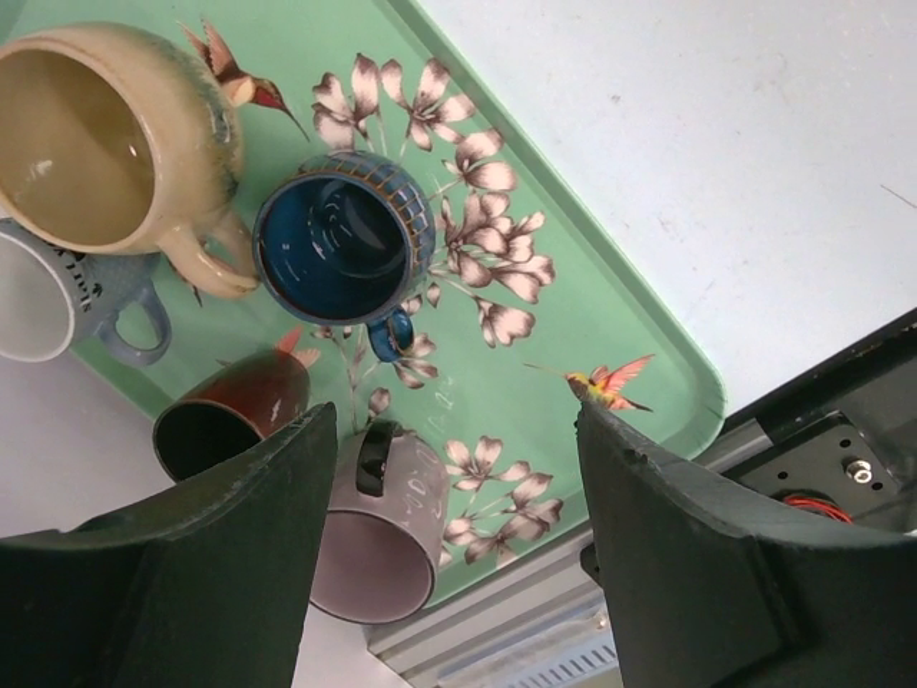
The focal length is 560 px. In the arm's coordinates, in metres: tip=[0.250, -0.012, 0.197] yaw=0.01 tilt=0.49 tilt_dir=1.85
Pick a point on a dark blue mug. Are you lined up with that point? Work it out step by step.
Dark blue mug: at (346, 232)
Where the gripper would land: (505, 251)
Gap right in the picture ≈ -0.091 m
Gap up in the picture ≈ 0.010 m
Picture right, in the arm's axes = (cos(yaw), sin(yaw)) = (cos(0.01), sin(0.01)) = (1.000, 0.010)
Picture up, in the arm's axes = (-sin(yaw), cos(yaw)) = (-0.010, 1.000)
Move = gap right × picture right + gap up × picture up = -0.091 × (1.000, 0.010) + 0.010 × (-0.010, 1.000) = (-0.091, 0.009) m
Goal = tip + move = (0.250, -0.012) + (-0.091, 0.009) = (0.159, -0.003) m
Distance to move = √((-0.091)² + 0.009²) = 0.091 m
Lined up (within 0.02 m)? 0.091 ≥ 0.02, so no
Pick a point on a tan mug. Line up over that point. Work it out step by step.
Tan mug: at (122, 139)
Where the gripper would land: (505, 251)
Gap right in the picture ≈ -0.203 m
Gap up in the picture ≈ 0.062 m
Picture right, in the arm's axes = (cos(yaw), sin(yaw)) = (cos(0.01), sin(0.01)) = (1.000, 0.010)
Picture up, in the arm's axes = (-sin(yaw), cos(yaw)) = (-0.010, 1.000)
Move = gap right × picture right + gap up × picture up = -0.203 × (1.000, 0.010) + 0.062 × (-0.010, 1.000) = (-0.204, 0.060) m
Goal = tip + move = (0.250, -0.012) + (-0.204, 0.060) = (0.046, 0.048) m
Distance to move = √((-0.204)² + 0.060²) = 0.213 m
Already lined up (within 0.02 m)? 0.213 ≥ 0.02, so no
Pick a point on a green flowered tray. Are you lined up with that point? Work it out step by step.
Green flowered tray: at (530, 285)
Where the gripper would land: (505, 251)
Gap right in the picture ≈ 0.015 m
Gap up in the picture ≈ -0.020 m
Picture right, in the arm's axes = (cos(yaw), sin(yaw)) = (cos(0.01), sin(0.01)) = (1.000, 0.010)
Picture up, in the arm's axes = (-sin(yaw), cos(yaw)) = (-0.010, 1.000)
Move = gap right × picture right + gap up × picture up = 0.015 × (1.000, 0.010) + (-0.020) × (-0.010, 1.000) = (0.015, -0.020) m
Goal = tip + move = (0.250, -0.012) + (0.015, -0.020) = (0.265, -0.032) m
Distance to move = √(0.015² + (-0.020)²) = 0.025 m
Lined up (within 0.02 m)? 0.025 ≥ 0.02, so no
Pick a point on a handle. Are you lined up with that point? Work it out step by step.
Handle: at (125, 351)
Where the gripper would land: (505, 251)
Gap right in the picture ≈ -0.195 m
Gap up in the picture ≈ -0.041 m
Picture right, in the arm's axes = (cos(yaw), sin(yaw)) = (cos(0.01), sin(0.01)) = (1.000, 0.010)
Picture up, in the arm's axes = (-sin(yaw), cos(yaw)) = (-0.010, 1.000)
Move = gap right × picture right + gap up × picture up = -0.195 × (1.000, 0.010) + (-0.041) × (-0.010, 1.000) = (-0.195, -0.043) m
Goal = tip + move = (0.250, -0.012) + (-0.195, -0.043) = (0.055, -0.055) m
Distance to move = √((-0.195)² + (-0.043)²) = 0.200 m
Lined up (within 0.02 m)? 0.200 ≥ 0.02, so no
